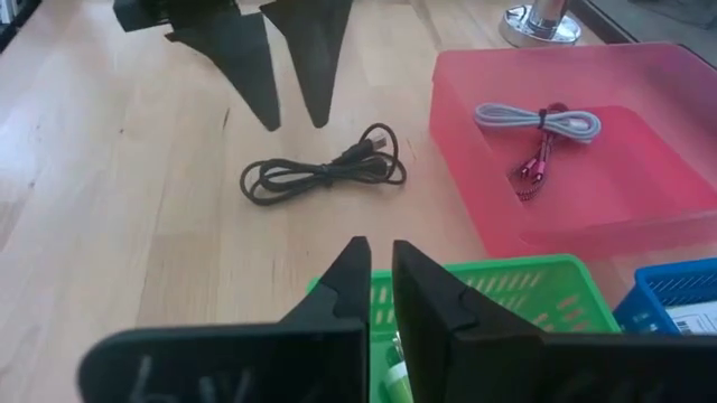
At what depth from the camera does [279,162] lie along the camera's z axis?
28.8 centimetres

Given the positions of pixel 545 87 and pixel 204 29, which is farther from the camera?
pixel 545 87

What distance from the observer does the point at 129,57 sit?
38.8 centimetres

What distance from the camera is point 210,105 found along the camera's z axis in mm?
349

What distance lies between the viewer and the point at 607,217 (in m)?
0.30

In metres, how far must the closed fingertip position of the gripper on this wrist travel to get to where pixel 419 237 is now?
0.17

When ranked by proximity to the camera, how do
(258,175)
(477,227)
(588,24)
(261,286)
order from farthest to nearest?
1. (588,24)
2. (258,175)
3. (477,227)
4. (261,286)

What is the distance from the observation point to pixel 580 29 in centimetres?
47.2

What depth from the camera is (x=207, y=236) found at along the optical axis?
26.1 cm

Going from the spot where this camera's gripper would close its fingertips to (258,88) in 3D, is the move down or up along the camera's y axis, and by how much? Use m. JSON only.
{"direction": "up", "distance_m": 0.091}

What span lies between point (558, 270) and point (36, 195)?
364mm

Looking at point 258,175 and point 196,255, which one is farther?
point 258,175

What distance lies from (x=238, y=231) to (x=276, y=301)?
2.48 inches

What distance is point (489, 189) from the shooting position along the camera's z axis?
250 millimetres

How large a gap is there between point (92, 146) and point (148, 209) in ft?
0.31

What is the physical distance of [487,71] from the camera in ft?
1.09

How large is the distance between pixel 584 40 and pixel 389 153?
357 millimetres

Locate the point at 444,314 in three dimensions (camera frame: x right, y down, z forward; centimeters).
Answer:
(1.5, 2.0, 6.7)

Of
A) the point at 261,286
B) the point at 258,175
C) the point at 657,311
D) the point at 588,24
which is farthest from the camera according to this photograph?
the point at 588,24

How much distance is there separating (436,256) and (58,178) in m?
0.30

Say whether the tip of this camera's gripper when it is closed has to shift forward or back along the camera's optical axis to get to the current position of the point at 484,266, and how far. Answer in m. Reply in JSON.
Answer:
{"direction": "forward", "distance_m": 0.089}

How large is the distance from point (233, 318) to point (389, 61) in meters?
0.32

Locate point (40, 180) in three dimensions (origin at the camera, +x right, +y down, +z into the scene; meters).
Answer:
(-0.247, -0.017, 0.280)

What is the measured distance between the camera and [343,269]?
82 millimetres

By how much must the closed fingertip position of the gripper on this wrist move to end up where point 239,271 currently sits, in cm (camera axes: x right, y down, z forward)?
(-9.2, 2.8, 13.7)

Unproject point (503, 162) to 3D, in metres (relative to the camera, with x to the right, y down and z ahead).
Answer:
(0.130, -0.036, 0.331)

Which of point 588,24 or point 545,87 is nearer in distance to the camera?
point 545,87
